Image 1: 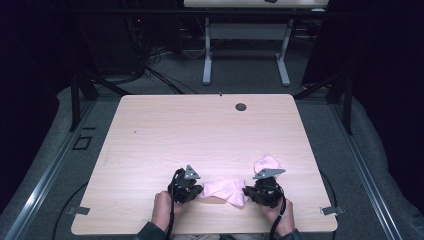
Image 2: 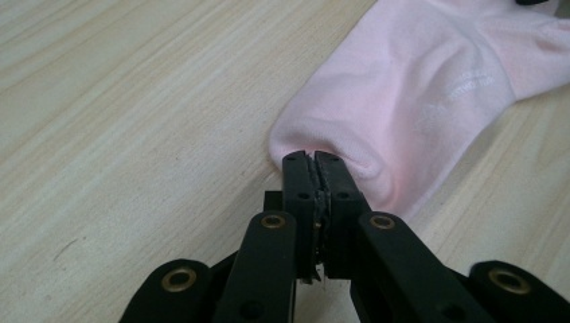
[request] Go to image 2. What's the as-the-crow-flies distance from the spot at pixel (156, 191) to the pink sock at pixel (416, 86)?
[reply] 109 mm
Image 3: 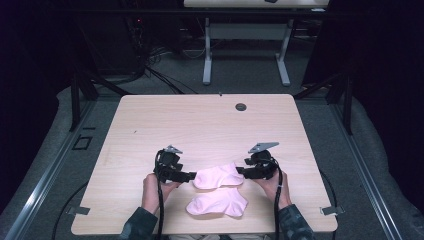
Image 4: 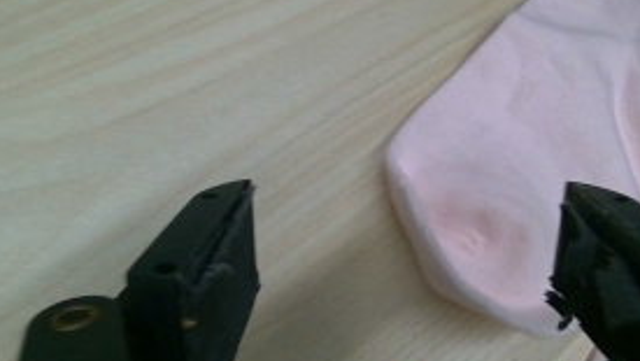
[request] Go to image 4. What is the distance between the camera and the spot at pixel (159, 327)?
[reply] 69 mm
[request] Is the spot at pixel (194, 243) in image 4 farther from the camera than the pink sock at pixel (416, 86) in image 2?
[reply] No
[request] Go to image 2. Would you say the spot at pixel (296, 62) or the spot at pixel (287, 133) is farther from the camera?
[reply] The spot at pixel (296, 62)
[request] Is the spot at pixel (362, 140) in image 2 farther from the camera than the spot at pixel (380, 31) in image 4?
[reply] No
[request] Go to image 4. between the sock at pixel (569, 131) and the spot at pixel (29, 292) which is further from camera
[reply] The sock at pixel (569, 131)
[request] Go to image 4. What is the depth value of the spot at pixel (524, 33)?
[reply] 184 mm
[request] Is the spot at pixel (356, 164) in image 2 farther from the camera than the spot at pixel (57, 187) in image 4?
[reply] No
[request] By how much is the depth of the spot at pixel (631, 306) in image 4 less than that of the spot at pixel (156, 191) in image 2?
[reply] 42 mm
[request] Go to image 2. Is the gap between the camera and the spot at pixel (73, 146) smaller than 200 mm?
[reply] Yes
